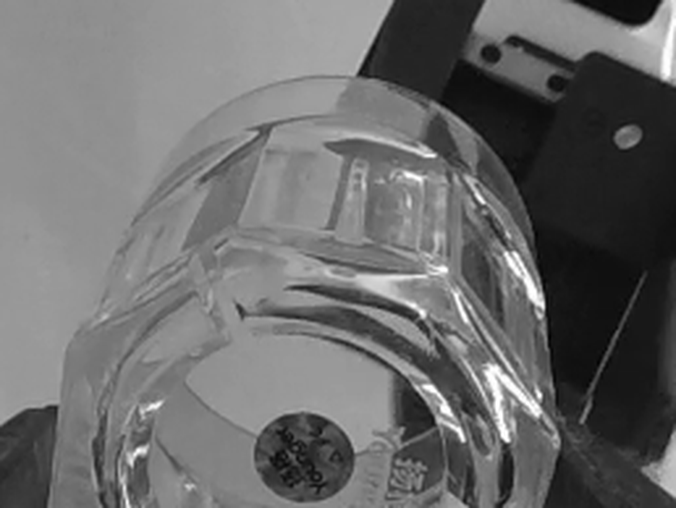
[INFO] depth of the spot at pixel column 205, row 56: 75.5 cm
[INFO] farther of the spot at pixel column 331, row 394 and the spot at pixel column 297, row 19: The spot at pixel column 297, row 19
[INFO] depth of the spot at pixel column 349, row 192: 13.5 cm
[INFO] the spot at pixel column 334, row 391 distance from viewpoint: 12.8 cm
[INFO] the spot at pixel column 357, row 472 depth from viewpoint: 13.3 cm
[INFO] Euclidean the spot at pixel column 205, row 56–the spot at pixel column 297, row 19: 7.2 cm
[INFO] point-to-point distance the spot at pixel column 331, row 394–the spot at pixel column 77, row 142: 69.0 cm
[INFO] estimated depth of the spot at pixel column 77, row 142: 78.2 cm
